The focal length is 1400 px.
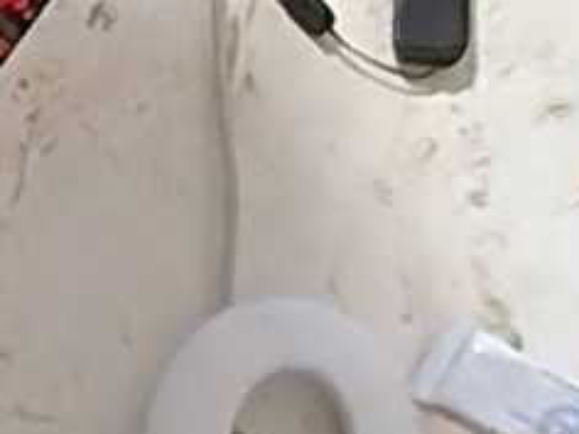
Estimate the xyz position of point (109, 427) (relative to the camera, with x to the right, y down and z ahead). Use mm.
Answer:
(-54, 63, 415)

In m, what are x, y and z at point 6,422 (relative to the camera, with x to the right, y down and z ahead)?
(-0.084, 0.061, 0.412)

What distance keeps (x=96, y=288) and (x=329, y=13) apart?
0.390 ft

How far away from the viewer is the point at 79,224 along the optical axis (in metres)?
0.433

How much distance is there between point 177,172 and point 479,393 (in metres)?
0.114

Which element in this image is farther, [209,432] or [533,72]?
[533,72]

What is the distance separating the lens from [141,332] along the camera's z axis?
1.389ft

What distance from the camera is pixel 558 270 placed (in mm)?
446

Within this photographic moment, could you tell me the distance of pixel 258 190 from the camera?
44.4cm

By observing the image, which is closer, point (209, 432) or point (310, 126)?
point (209, 432)

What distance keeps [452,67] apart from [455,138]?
0.025 m

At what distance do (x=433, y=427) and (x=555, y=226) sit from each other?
76mm

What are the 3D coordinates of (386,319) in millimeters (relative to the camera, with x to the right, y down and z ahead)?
(30, 32, 435)

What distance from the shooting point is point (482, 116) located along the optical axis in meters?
0.458

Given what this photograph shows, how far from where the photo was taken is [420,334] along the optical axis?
0.433 m

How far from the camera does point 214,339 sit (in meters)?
0.404

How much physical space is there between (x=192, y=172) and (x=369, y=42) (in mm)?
75

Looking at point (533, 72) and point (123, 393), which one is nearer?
point (123, 393)

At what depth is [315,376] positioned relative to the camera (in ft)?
1.376

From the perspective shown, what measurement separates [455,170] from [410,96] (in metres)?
0.028

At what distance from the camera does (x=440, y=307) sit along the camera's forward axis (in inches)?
17.16
